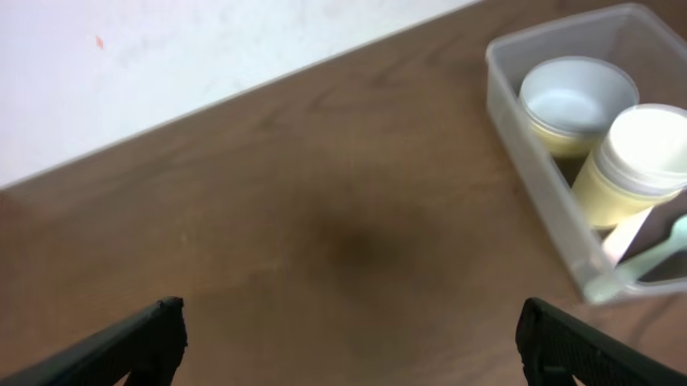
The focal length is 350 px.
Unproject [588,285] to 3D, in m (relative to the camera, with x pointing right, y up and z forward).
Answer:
(0.233, -0.088, 0.332)

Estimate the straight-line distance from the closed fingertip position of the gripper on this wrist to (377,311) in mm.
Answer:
307

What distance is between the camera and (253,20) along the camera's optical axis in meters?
0.54

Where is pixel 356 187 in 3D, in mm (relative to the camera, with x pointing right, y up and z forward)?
(14, 9, 472)

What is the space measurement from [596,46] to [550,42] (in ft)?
0.22

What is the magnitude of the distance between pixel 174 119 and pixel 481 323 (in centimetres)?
58.9

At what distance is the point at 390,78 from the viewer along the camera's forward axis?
56.2 cm

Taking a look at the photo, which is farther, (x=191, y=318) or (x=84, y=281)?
(x=84, y=281)

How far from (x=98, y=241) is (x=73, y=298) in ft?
0.28

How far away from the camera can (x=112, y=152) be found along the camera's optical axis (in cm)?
61.6

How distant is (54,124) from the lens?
1.859 ft

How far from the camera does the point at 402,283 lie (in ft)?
1.29

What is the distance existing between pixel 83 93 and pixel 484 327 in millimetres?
657

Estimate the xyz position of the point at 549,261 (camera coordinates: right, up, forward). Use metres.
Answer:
(0.219, -0.072, 0.373)

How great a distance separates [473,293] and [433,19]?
0.48 meters

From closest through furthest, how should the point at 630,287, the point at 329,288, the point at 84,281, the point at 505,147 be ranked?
the point at 630,287 → the point at 329,288 → the point at 505,147 → the point at 84,281

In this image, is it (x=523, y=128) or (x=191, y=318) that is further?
(x=191, y=318)

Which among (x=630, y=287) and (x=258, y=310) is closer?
(x=630, y=287)

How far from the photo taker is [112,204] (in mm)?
552

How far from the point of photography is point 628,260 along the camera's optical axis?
357mm

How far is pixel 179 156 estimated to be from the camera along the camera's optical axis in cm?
57.5

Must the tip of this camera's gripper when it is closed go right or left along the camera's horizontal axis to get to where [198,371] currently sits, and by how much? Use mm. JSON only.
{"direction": "left", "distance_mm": 167}

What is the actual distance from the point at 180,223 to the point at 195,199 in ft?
0.13

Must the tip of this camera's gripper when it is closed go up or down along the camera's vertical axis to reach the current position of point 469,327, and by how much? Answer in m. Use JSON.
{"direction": "down", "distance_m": 0.104}

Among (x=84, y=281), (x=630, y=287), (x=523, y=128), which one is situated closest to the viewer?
(x=630, y=287)

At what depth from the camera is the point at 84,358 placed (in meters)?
0.06

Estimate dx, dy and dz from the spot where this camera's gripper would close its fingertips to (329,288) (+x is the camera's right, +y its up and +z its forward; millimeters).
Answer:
(-19, -78, 314)
